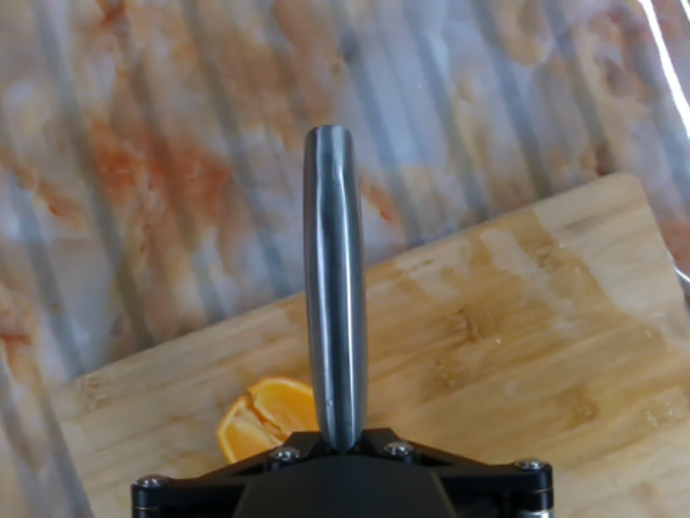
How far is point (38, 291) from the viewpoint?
0.357 meters

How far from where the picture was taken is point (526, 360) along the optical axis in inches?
13.74

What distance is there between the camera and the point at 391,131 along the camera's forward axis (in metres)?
0.373

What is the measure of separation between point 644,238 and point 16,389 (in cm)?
35.2

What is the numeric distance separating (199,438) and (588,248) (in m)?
0.232

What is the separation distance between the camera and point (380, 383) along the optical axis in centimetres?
34.5

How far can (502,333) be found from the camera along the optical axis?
1.147ft

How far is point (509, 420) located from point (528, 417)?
1.0cm

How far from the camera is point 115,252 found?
1.181 feet

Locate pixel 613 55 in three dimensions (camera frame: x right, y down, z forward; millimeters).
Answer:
(157, -119, 382)

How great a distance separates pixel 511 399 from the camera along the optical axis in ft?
1.138

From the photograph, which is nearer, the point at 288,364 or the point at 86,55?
the point at 288,364

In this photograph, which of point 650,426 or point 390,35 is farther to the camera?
point 390,35

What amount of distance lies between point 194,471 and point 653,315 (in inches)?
10.20

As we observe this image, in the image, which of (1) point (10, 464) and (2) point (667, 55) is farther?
(2) point (667, 55)

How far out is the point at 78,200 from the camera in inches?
14.22

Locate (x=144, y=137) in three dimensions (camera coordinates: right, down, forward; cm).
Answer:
(-11.2, -6.8, 36.5)

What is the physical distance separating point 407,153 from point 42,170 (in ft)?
0.668

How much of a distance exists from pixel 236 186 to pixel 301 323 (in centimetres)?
8.6

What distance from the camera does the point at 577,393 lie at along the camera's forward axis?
13.73 inches

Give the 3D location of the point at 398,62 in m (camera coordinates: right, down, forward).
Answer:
(0.031, -0.113, 0.376)
